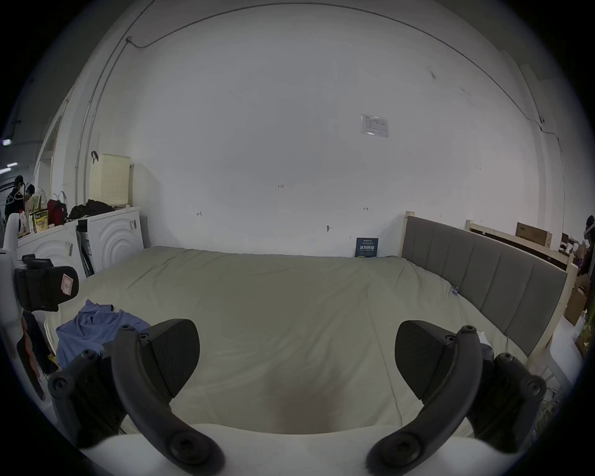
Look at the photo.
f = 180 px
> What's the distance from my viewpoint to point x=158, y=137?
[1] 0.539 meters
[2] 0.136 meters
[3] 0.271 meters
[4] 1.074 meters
[4] 1.074 meters
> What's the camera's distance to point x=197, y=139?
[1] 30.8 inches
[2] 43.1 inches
[2] 43.1 inches
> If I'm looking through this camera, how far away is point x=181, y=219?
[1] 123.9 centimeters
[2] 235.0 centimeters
[1] 123.9 centimeters
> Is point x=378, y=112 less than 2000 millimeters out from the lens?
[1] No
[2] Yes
[2] Yes
